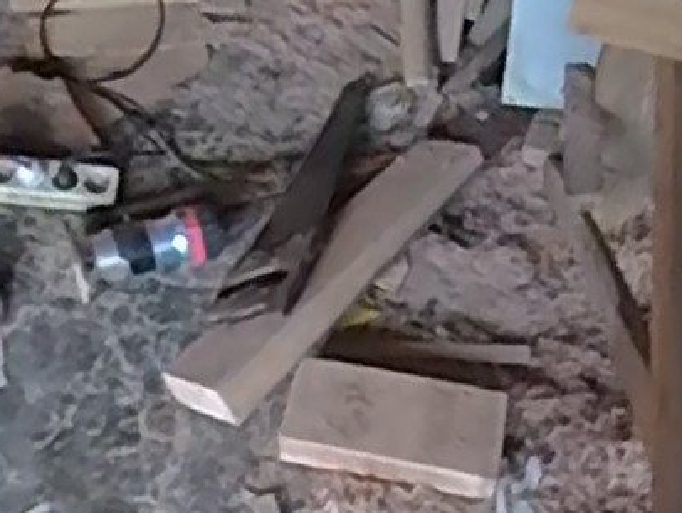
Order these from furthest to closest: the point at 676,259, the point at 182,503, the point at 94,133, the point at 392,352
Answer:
the point at 94,133, the point at 392,352, the point at 182,503, the point at 676,259

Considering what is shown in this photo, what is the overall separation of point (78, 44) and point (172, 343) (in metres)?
0.57

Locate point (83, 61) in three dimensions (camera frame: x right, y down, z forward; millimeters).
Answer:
(-400, -301, 1864)

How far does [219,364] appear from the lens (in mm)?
1446

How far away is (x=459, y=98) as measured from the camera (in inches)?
70.53

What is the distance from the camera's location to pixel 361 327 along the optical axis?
1.57m

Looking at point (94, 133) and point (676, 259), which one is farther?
point (94, 133)

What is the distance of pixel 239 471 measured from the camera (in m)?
1.44

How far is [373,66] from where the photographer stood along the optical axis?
1.88 meters

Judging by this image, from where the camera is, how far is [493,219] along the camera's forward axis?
166.7cm

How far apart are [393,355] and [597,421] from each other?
0.926 ft

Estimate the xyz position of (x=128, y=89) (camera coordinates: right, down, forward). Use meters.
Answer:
(-0.323, -0.252, 1.827)

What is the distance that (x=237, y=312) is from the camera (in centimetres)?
150.3

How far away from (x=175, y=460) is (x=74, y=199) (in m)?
0.43

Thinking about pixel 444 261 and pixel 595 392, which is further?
pixel 444 261

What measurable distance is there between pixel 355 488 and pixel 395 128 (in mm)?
580

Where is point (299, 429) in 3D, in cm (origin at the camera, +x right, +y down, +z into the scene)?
(-5.1, 21.3, 145.3)

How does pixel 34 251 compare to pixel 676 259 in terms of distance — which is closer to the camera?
pixel 676 259

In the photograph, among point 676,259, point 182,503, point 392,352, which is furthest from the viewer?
point 392,352

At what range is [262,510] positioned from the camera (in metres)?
1.42

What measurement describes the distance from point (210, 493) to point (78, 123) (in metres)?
0.62

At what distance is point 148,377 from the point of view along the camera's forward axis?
5.014ft

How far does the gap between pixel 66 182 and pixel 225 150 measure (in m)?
0.24
